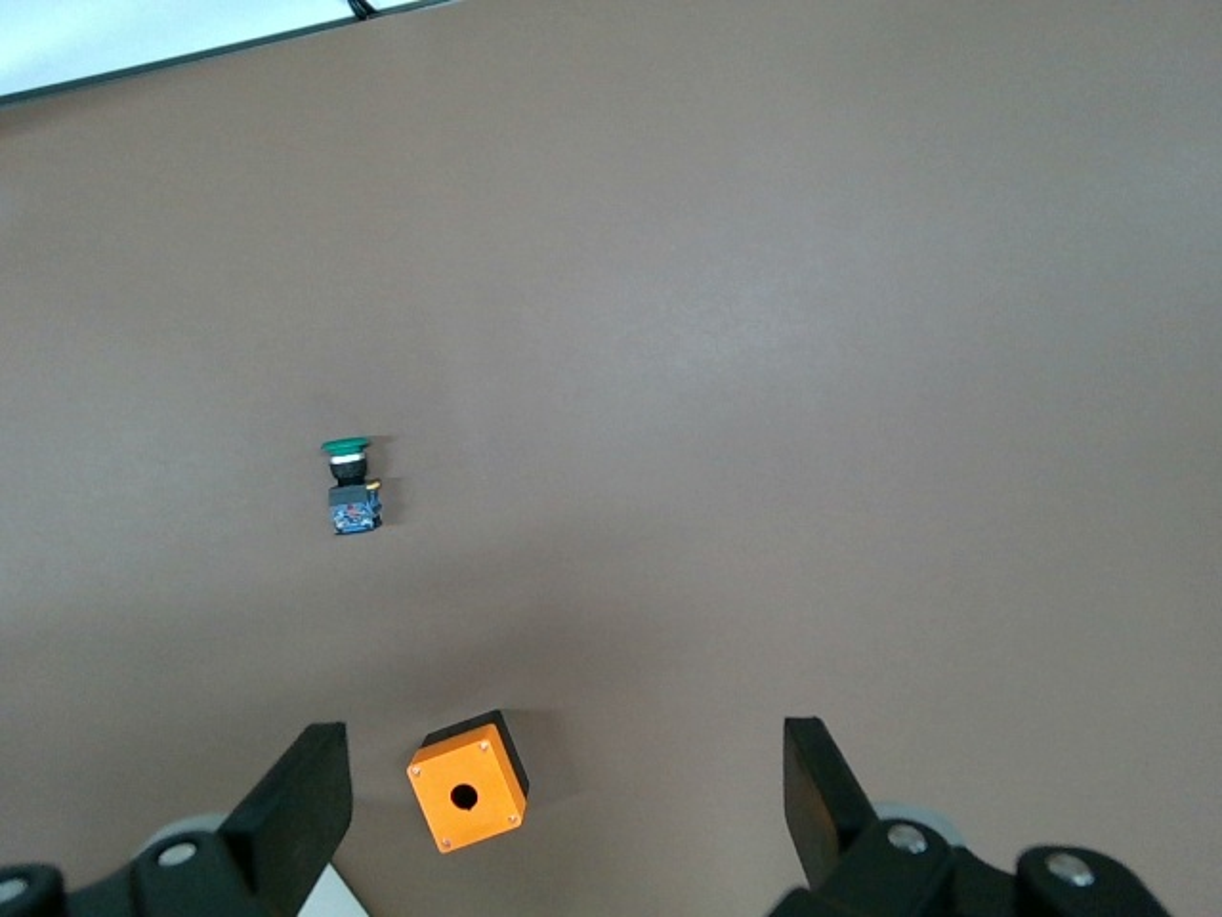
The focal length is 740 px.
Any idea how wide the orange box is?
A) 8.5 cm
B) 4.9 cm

A

